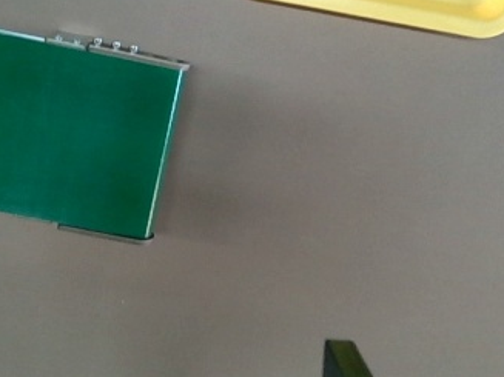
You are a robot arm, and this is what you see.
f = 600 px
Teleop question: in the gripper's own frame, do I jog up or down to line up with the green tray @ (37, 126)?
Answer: Up
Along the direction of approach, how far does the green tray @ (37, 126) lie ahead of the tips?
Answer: 33 cm
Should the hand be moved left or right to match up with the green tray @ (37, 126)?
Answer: Left
